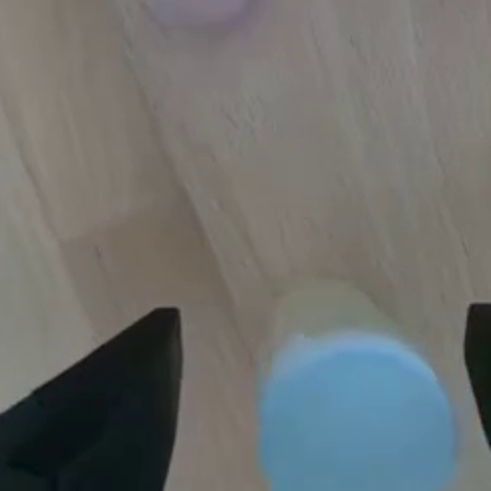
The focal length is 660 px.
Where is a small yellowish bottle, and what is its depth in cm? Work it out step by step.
Position in the image: (355, 419)
Opposite edges: (258, 406), (449, 406)
Size in the image = 449 - 258 = 191 px
Physical size: about 2.5 cm
Depth = focal length * physical size / size in the image = 660 * 2.5 / 191 = 8.6 cm
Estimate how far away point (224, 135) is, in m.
0.143
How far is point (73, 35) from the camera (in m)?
0.185
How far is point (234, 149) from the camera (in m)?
0.143
